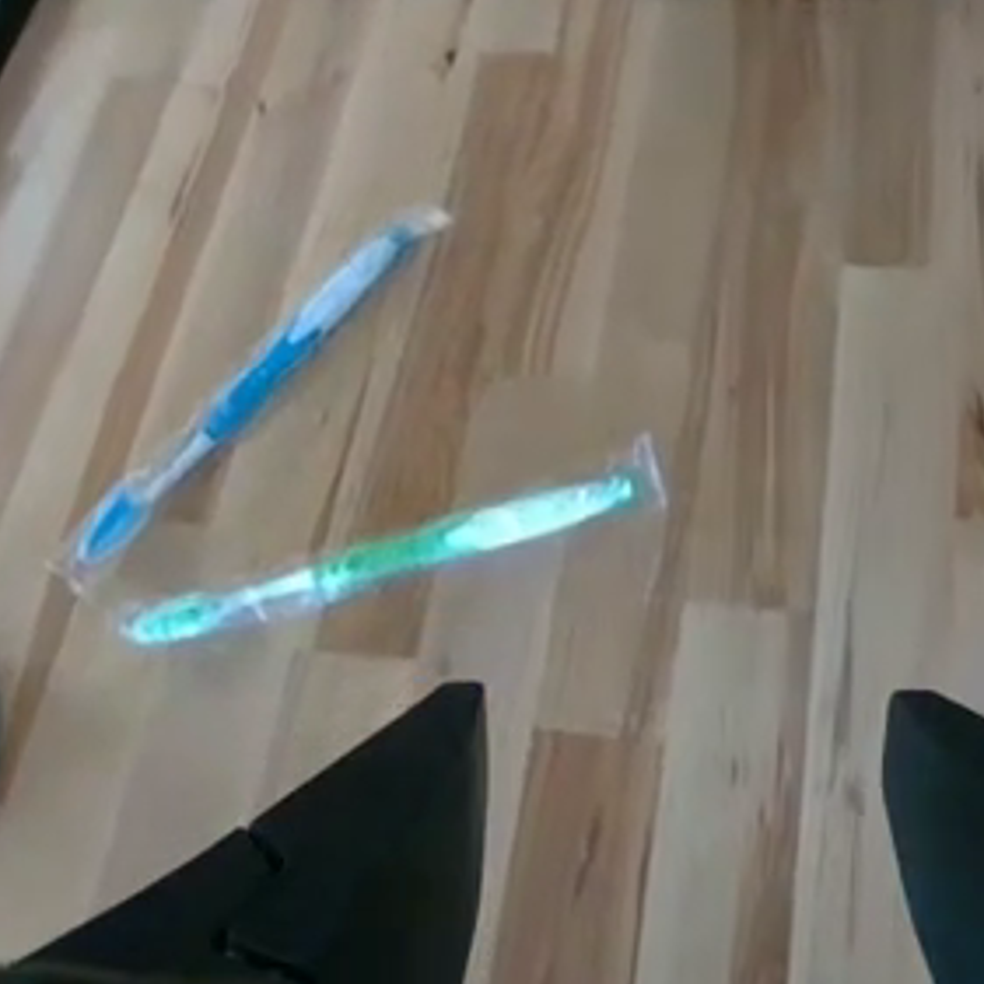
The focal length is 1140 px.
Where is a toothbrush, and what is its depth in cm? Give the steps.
Position in the image: (120, 516)
Edges: (70, 567), (426, 210)
Size in the image = sqrt((426 - 70)**2 + (567 - 210)**2) = 504 px
Actual size ~ 20.1 cm
Distance from the camera = focal length * actual size / size in the image = 1140 * 20.1 / 504 = 45.5 cm
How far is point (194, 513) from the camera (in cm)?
42.8
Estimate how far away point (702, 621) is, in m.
0.382
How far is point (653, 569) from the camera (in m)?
0.393
